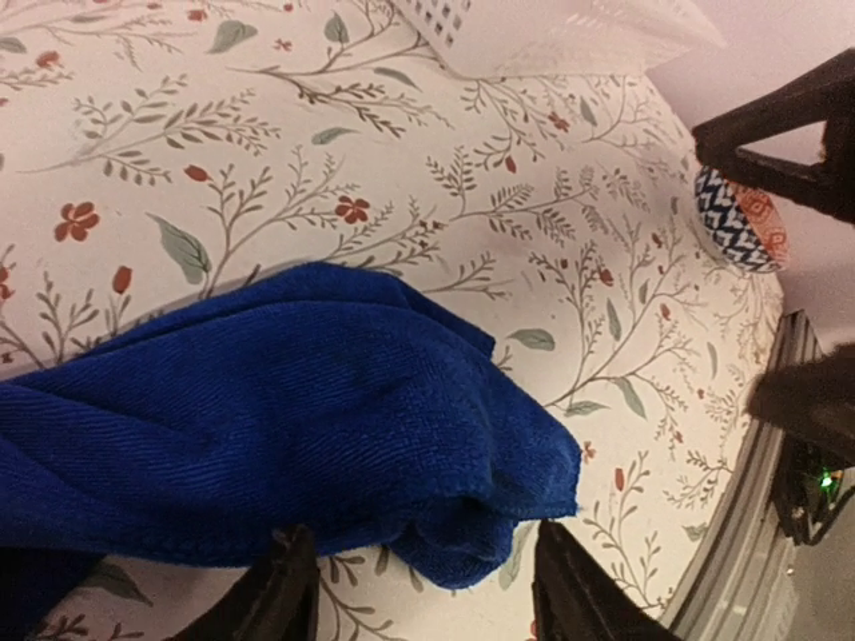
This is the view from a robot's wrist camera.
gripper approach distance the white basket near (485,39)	18.4 cm
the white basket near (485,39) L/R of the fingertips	right
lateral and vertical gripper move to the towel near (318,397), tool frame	left: 2.6 cm; up: 2.1 cm
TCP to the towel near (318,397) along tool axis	2.7 cm
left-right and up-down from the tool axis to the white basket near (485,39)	right: 3.1 cm; up: 12.7 cm
